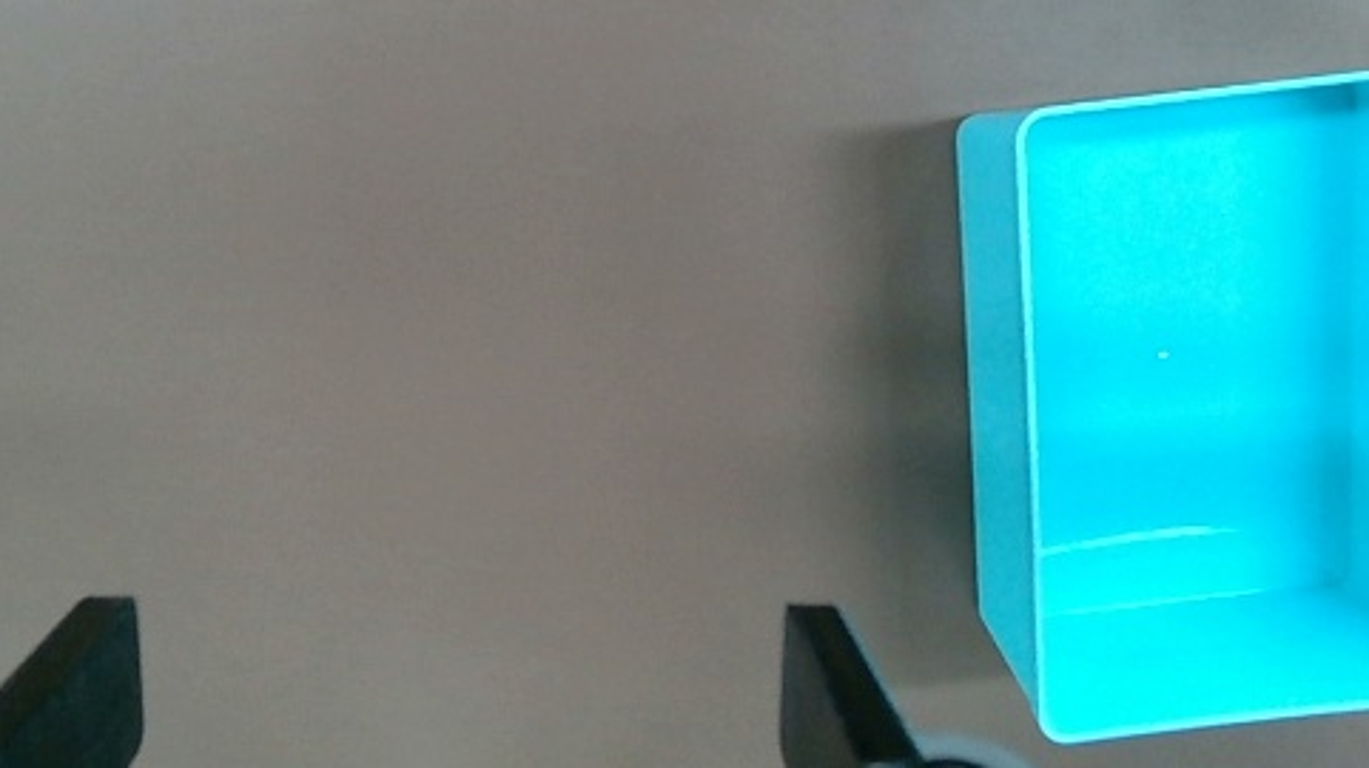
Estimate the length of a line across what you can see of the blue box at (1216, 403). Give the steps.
Actual size ~ 32.8 cm
Endpoints: (1202, 93), (1231, 721)
Size in pixels = sqrt((1231 - 1202)**2 + (721 - 93)**2) = 629 px
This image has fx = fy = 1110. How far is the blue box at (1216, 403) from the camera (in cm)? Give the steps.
Distance = focal length * actual size / size in pixels = 1110 * 32.8 / 629 = 57.9 cm
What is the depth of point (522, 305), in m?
0.615
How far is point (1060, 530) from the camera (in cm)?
63.9
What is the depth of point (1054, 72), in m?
0.599
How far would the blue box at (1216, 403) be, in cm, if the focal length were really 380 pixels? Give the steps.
Distance = focal length * actual size / size in pixels = 380 * 32.8 / 629 = 19.8 cm
